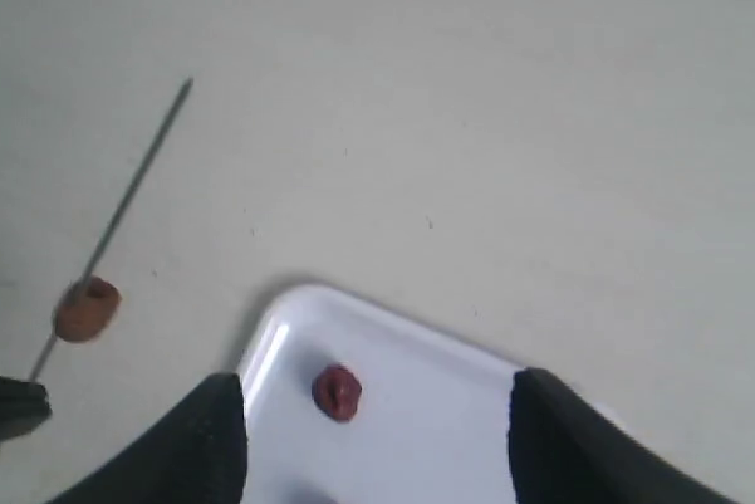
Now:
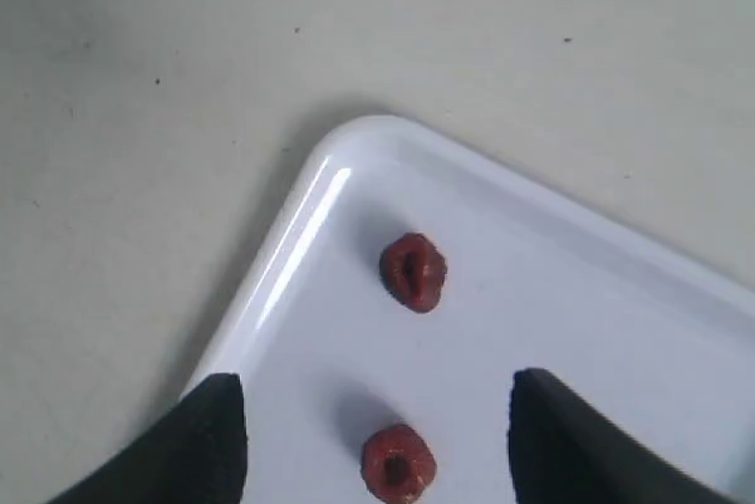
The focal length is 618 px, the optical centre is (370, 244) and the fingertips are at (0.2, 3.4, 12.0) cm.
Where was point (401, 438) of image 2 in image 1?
out of view
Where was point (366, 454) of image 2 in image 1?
out of view
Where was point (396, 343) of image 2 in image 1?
[328, 447]
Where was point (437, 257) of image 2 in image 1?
[351, 380]
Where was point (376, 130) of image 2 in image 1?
[308, 295]
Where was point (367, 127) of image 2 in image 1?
[302, 294]
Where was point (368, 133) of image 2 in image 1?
[303, 298]
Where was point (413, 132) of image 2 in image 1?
[332, 294]
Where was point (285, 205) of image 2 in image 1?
[246, 352]
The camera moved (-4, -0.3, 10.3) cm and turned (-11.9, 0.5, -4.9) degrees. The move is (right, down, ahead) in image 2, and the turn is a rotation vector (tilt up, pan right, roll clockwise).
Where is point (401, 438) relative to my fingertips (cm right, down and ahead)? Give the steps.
Same point in image 1: out of view, so can't triangulate
Estimated depth ≈ 21.9 cm
Right of the camera = (x − centre x) × depth ÷ focal length = (401 − 370) × 21.9 ÷ 618 = 1.1 cm
Down from the camera = (y − centre y) × depth ÷ focal length = (438 − 244) × 21.9 ÷ 618 = 6.9 cm
From the fingertips = (right, down, depth) − fingertips = (1.1, 6.9, 21.9) − (0.2, 3.4, 12.0) = (0.9, 3.5, 9.9) cm
Between the fingers? no
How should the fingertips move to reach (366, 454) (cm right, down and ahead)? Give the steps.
Same point in image 1: out of view, so can't triangulate
Estimated depth ≈ 22.2 cm
Right of the camera = (x − centre x) × depth ÷ focal length = (366 − 370) × 22.2 ÷ 618 = -0.1 cm
Down from the camera = (y − centre y) × depth ÷ focal length = (454 − 244) × 22.2 ÷ 618 = 7.5 cm
From the fingertips = (right, down, depth) − fingertips = (-0.1, 7.5, 22.2) − (0.2, 3.4, 12.0) = (-0.3, 4.1, 10.2) cm
Between the fingers? no
